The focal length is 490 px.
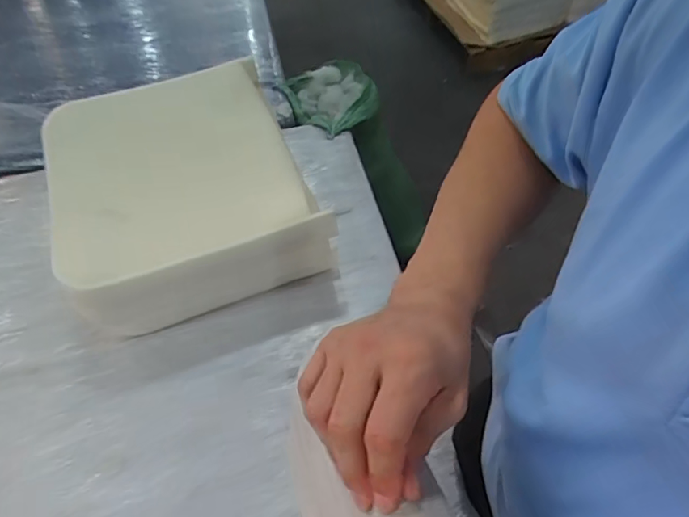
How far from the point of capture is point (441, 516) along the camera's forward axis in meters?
0.289

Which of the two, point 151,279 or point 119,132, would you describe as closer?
point 151,279

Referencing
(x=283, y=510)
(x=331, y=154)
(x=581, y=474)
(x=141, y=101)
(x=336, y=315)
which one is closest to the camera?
(x=581, y=474)

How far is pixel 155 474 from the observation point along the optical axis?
71.1 centimetres

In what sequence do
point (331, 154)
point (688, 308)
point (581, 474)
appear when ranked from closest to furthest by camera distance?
1. point (688, 308)
2. point (581, 474)
3. point (331, 154)

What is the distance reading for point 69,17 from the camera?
5.305ft

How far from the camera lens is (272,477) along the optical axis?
2.333 feet

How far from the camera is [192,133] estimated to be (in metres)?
1.086

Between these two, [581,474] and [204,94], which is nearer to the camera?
[581,474]

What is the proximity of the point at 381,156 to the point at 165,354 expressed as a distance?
0.836 m

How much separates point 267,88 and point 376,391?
1.094m

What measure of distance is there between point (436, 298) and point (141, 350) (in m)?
0.643

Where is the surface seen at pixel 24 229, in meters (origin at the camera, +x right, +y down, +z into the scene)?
(-0.654, -0.060, 0.999)

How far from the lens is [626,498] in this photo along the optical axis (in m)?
0.228

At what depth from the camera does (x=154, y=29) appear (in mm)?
1461

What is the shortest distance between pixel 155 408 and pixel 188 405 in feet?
0.167

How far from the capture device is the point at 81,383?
0.799m

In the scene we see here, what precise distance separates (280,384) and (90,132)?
2.176 ft

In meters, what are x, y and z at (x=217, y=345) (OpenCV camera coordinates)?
(-0.213, 0.147, 0.824)

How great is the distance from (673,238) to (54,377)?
2.902 ft

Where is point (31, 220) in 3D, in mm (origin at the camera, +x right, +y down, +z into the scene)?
(-654, -78, 1019)

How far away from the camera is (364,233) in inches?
37.91

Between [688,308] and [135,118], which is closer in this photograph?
[688,308]
